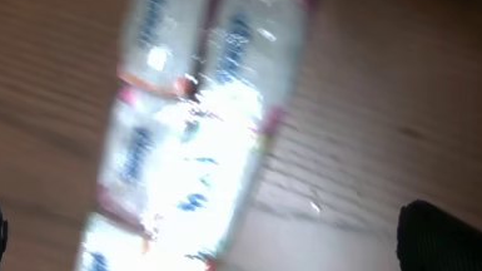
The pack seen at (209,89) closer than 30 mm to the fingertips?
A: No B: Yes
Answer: A
